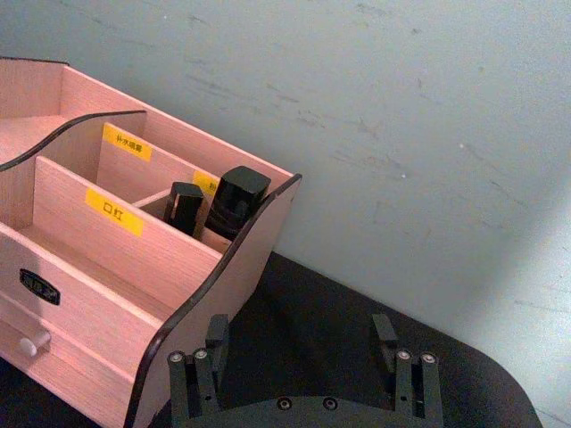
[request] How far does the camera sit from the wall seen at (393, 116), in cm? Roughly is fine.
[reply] Around 36cm
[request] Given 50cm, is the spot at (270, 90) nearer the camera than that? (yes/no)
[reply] Yes
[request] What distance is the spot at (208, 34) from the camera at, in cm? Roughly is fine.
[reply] Around 38cm
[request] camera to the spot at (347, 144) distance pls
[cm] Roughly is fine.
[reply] Around 39cm
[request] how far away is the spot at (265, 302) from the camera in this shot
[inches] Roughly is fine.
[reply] Around 14in
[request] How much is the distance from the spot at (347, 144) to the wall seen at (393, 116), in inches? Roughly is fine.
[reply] Around 2in
